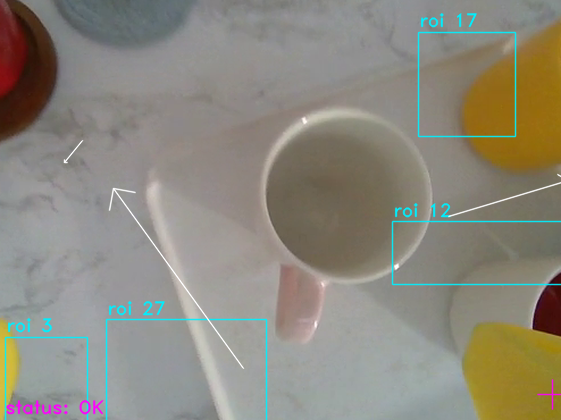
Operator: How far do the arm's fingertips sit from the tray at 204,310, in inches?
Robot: 7.9
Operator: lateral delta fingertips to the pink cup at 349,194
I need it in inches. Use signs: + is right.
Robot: +2.6
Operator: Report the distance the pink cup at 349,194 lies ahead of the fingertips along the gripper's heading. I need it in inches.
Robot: 7.1
